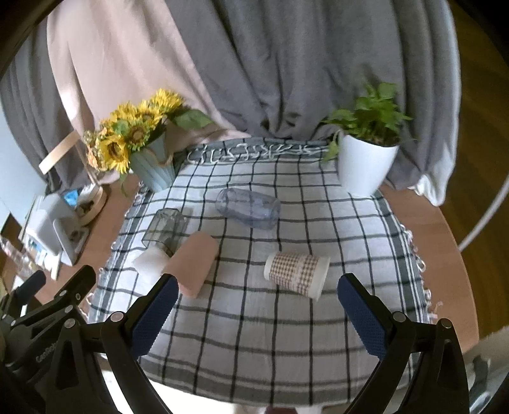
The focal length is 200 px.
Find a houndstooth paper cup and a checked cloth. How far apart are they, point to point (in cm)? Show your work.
Houndstooth paper cup: pixel (303, 273), depth ≈ 26.4 cm
Checked cloth: pixel (251, 341), depth ≈ 25.9 cm
Difference across the image ≈ 13.3 cm
Depth difference = 26.4 - 25.9 = 0.5 cm
Straight-line distance = √(difference across the image² + depth difference²) = √(13.3² + 0.5²) = 13.3 cm
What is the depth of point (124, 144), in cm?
31.0
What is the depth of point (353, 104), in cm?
41.1
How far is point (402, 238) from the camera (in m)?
0.33
